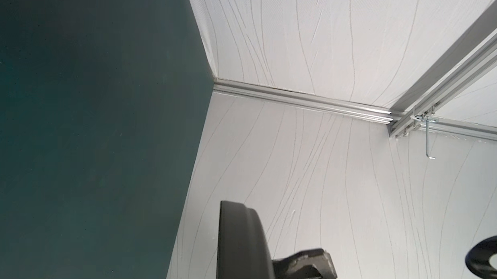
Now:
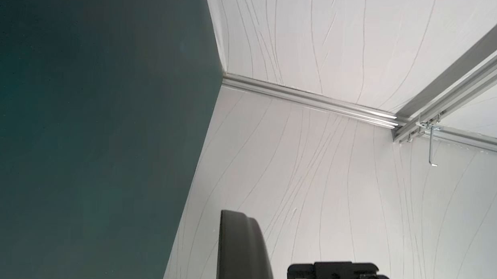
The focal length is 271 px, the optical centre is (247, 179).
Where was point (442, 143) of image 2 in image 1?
[439, 135]
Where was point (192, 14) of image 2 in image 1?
[176, 21]
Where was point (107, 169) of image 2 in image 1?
[94, 182]
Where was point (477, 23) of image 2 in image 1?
[465, 11]
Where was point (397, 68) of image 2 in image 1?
[388, 63]
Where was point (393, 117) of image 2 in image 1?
[388, 112]
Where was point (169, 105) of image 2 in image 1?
[158, 114]
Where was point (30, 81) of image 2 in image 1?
[3, 97]
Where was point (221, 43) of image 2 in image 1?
[210, 48]
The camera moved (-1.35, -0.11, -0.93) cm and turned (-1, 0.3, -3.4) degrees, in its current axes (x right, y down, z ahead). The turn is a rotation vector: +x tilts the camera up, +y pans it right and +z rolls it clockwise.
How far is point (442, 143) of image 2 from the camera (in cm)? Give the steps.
In image 1: (439, 135)
Lens distortion: small
With the camera's turn undone = (439, 135) rotated by (1, -0.3, 3.4) degrees = (440, 142)
Parallax in x = 440 - 442 = -2 px, too small to triangulate
Estimated depth ≈ 79.9 cm
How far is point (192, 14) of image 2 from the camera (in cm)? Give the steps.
In image 1: (176, 21)
Lens distortion: small, but non-square pixels can throw off triangulation
Estimated depth ≈ 49.0 cm
